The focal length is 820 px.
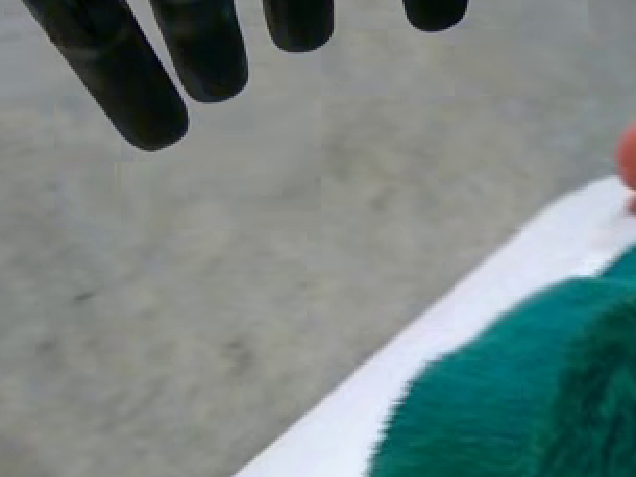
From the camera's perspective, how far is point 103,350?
0.595 metres

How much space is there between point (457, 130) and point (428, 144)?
46 millimetres

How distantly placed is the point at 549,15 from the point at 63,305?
25.40 inches

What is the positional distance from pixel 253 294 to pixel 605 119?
543 mm

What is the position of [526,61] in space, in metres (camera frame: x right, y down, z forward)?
(0.233, -0.198, 0.916)

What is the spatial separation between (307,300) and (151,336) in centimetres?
13.7

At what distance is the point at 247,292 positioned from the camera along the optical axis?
66.7 cm

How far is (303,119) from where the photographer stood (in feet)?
2.407

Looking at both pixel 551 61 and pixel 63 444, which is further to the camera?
pixel 551 61

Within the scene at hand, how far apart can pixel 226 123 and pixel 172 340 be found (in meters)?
0.183

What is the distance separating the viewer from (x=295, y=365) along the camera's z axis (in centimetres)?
67.5

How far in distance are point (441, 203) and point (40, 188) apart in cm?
36.6

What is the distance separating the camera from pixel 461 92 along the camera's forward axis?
2.786ft

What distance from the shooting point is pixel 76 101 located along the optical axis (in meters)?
0.629

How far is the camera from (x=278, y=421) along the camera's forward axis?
0.653 meters

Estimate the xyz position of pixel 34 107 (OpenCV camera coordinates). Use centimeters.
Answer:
(-19.0, -8.7, 61.1)

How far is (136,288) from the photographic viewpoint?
61.9cm

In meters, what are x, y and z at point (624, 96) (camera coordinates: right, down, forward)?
(0.386, -0.181, 1.012)

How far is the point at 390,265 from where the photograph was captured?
2.463 feet

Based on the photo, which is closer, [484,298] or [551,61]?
[484,298]
